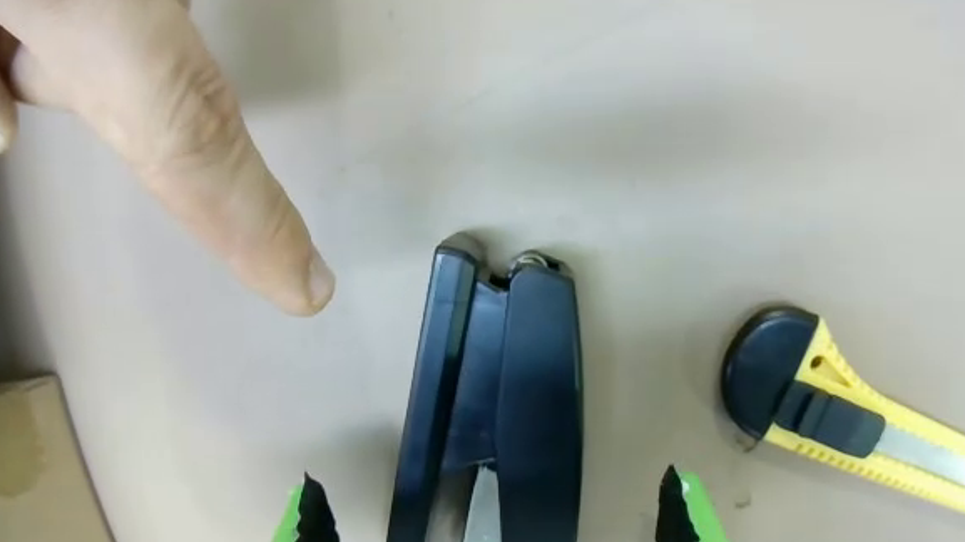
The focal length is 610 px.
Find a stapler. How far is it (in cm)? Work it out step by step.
Location: (494, 410)
Endpoints: (401, 440), (580, 464)
Size in pixels = sqrt((580 - 401)^2 + (464 - 440)^2) = 181 px
True size: about 4.6 cm
Distance from the camera = focal length * true size / size in pixels = 610 * 4.6 / 181 = 15.5 cm
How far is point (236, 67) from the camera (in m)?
0.163
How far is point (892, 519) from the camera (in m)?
0.163
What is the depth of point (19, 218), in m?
0.185
